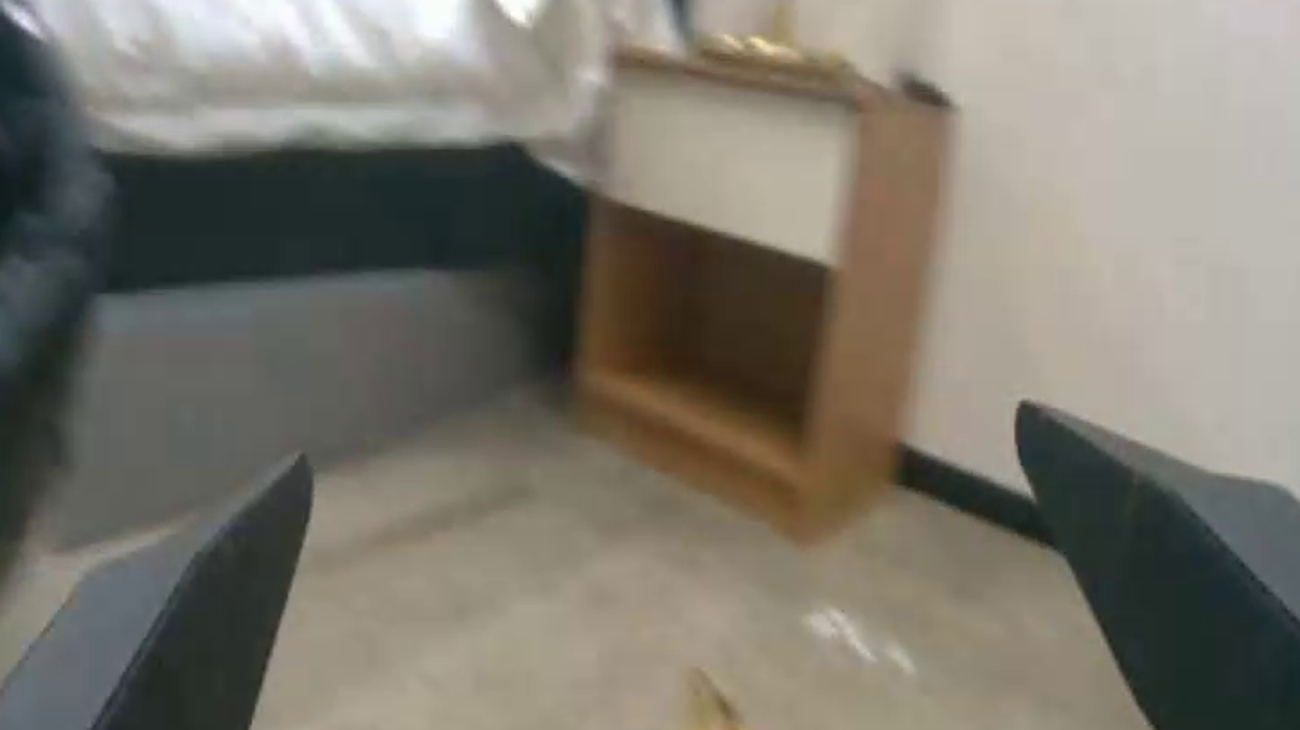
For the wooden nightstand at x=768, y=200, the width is four hundred eighty-nine millimetres.
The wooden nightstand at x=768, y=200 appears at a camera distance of one thousand one hundred twenty-two millimetres.
